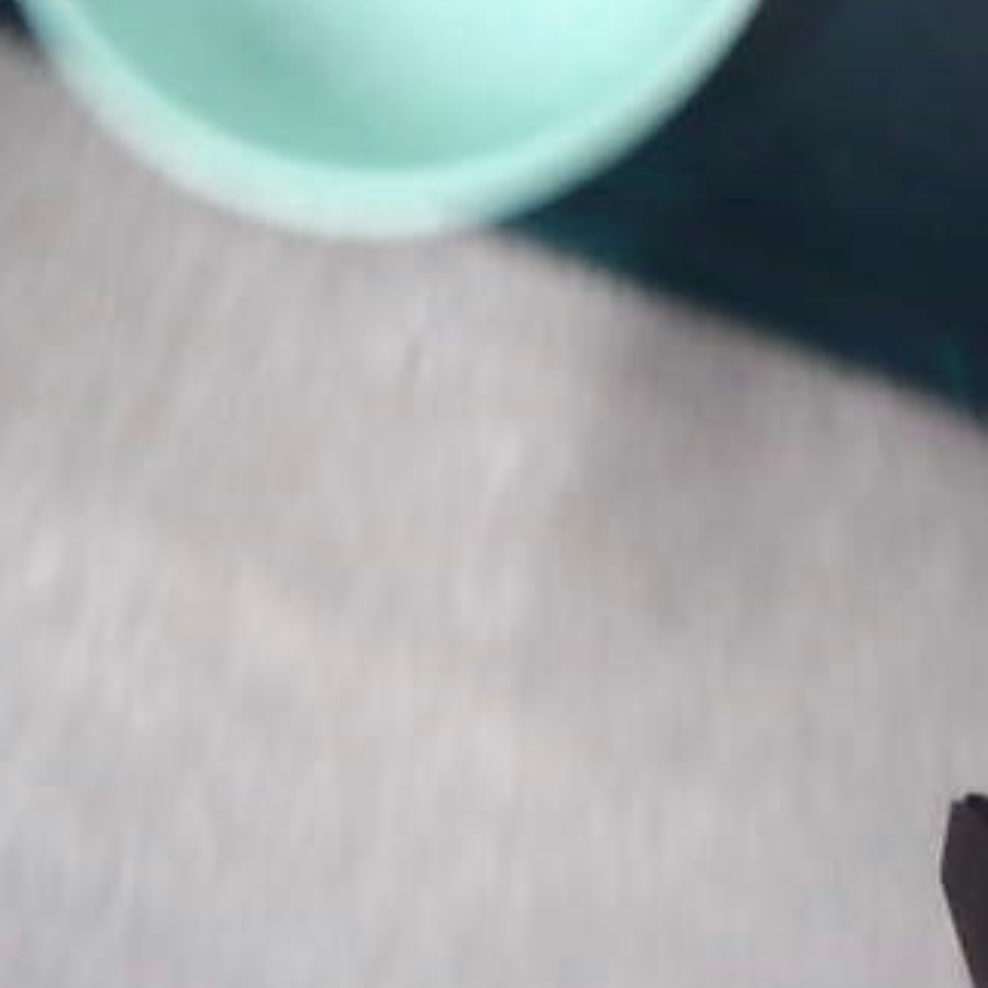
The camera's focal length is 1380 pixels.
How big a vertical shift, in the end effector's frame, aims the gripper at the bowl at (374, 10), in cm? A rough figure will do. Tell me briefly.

It's 7cm up.

